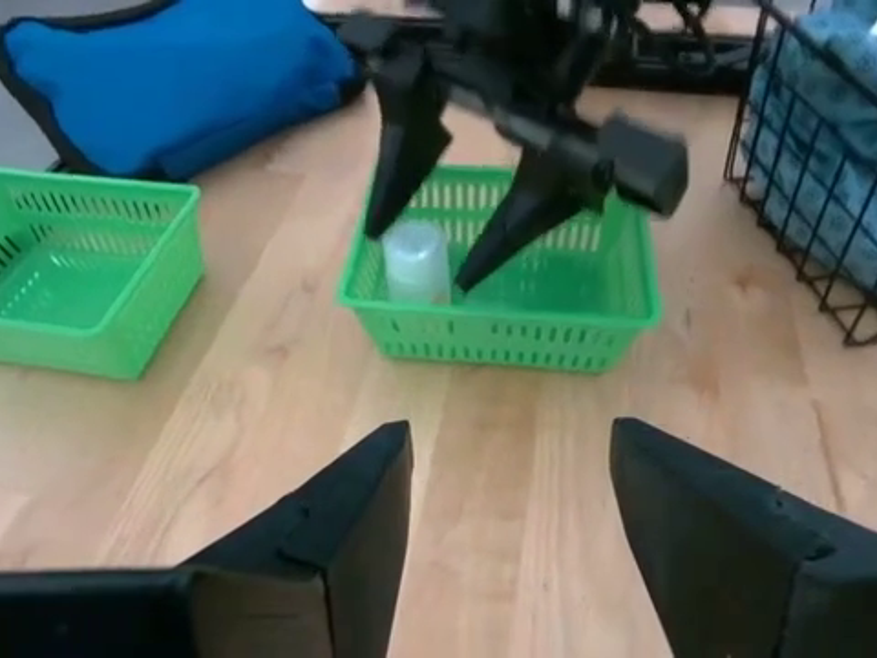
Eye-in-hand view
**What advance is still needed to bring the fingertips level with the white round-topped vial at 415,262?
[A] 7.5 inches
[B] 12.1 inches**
A

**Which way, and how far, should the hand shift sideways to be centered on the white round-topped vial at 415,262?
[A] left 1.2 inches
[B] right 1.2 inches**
A

